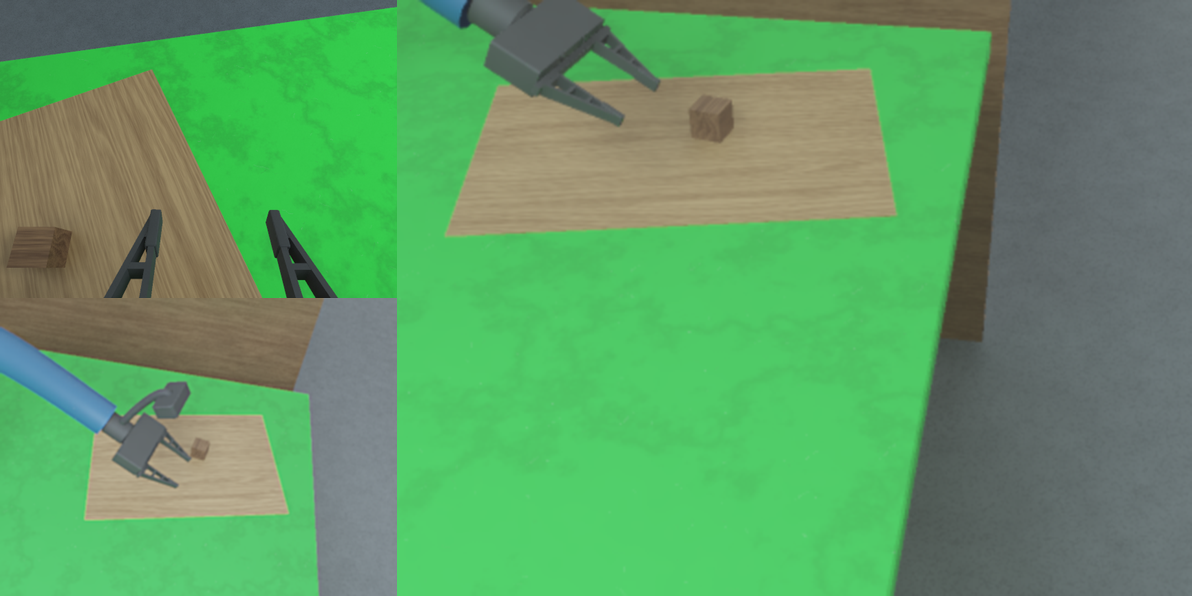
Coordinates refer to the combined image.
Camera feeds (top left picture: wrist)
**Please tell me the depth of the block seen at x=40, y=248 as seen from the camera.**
About 19.9 cm

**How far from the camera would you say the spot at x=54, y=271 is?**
About 21.9 cm

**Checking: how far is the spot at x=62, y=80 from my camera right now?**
About 31.1 cm

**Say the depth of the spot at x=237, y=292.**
About 21.3 cm

